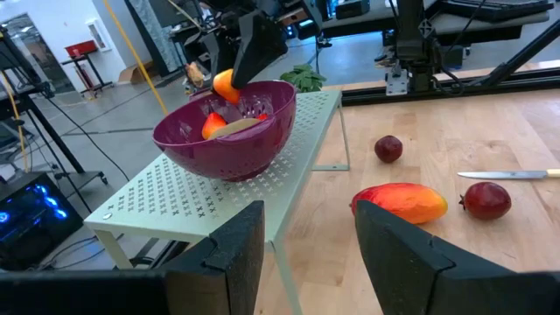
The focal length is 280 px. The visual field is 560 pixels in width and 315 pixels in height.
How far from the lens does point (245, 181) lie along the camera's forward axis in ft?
0.952

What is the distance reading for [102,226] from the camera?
291 mm

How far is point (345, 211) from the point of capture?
0.430 m

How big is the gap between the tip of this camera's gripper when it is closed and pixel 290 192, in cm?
14.8

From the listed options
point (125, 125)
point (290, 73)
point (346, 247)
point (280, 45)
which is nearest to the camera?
point (280, 45)

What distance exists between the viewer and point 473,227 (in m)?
0.350

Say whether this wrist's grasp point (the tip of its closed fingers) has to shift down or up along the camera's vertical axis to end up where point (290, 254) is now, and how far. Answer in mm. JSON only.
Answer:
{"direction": "down", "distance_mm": 109}

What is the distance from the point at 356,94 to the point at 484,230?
1.667ft

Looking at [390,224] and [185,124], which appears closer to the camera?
[390,224]

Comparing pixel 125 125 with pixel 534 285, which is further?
pixel 125 125

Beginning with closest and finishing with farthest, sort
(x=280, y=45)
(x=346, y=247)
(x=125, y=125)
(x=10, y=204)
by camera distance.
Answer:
(x=280, y=45), (x=346, y=247), (x=10, y=204), (x=125, y=125)

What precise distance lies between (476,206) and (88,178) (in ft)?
9.549

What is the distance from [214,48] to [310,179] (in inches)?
11.33

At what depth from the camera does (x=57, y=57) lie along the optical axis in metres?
5.193

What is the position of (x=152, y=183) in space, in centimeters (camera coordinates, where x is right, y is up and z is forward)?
(-15.3, -2.7, 33.4)

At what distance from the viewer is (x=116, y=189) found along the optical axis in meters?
2.410

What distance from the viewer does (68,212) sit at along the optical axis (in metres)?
2.073

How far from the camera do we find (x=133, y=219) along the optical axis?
0.279m

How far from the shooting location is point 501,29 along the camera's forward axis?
852mm

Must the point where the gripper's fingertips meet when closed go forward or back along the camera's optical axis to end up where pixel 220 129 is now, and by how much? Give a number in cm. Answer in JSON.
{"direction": "forward", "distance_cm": 16.3}

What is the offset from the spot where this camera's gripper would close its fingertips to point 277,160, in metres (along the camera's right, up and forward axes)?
(-0.015, 0.019, 0.201)

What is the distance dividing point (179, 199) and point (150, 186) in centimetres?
6.1

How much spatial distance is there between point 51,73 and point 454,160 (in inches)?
273.51

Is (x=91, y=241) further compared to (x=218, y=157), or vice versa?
(x=91, y=241)

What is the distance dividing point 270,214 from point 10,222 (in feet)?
7.649

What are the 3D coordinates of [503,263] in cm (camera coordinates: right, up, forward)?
(24.1, -11.3, 30.5)

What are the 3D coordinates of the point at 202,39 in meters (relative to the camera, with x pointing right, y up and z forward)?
(-0.092, 0.139, 0.326)
